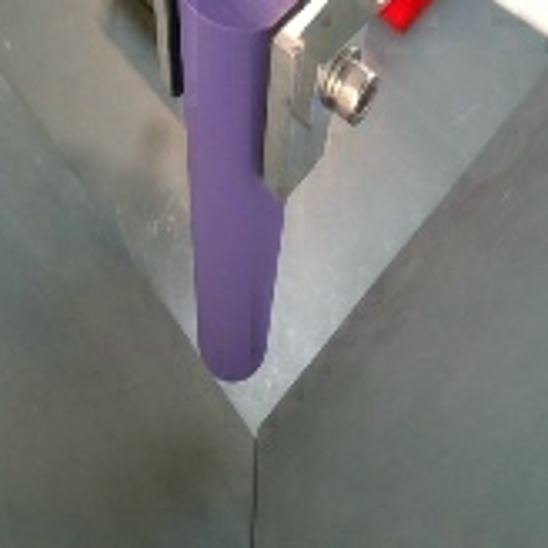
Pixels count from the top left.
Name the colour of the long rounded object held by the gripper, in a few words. Purple
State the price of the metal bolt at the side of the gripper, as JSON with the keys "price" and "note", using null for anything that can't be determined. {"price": null, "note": "The price can't be told from the photo."}
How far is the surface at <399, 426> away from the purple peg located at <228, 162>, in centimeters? 18.1 centimeters.
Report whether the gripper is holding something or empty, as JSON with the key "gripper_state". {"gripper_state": "holding something"}
